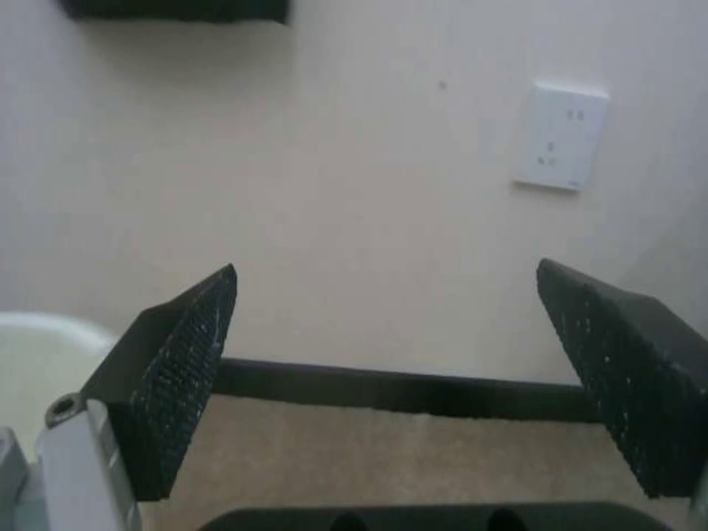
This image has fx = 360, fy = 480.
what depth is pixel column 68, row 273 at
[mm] 532 mm
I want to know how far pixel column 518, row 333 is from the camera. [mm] 539 mm
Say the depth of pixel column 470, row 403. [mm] 569 mm
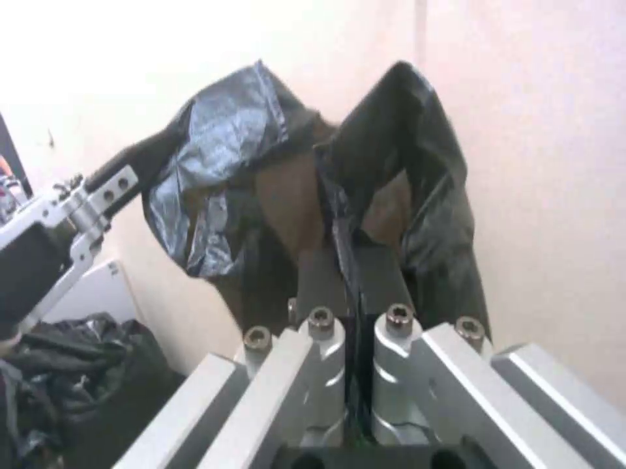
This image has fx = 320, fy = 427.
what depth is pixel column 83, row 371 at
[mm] 914 mm
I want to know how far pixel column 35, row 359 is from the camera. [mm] 909 mm
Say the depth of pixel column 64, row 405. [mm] 910 mm
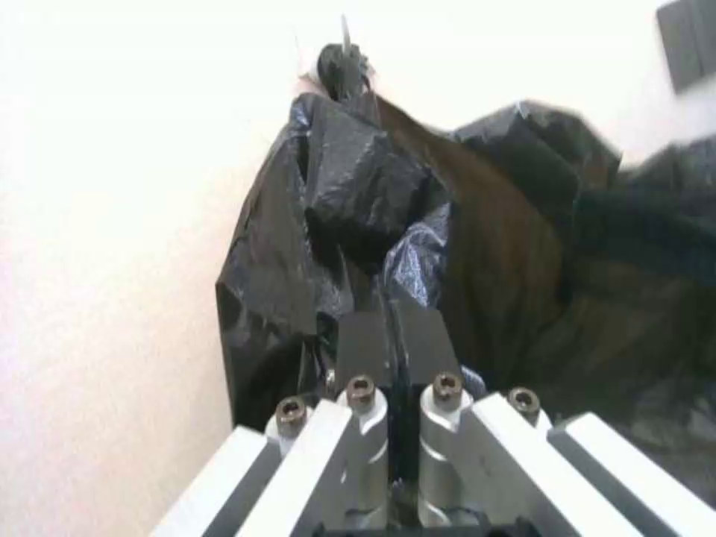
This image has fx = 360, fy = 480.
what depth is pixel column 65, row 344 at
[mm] 227 mm
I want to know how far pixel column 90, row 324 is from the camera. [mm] 232 mm
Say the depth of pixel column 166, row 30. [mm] 243 mm
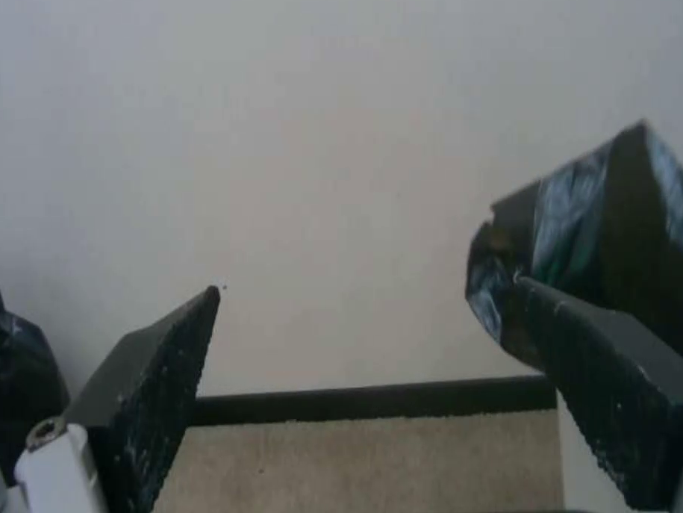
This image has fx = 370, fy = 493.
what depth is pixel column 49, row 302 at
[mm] 795 mm
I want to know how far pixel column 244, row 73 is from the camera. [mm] 603 mm
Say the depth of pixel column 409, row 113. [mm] 587 mm
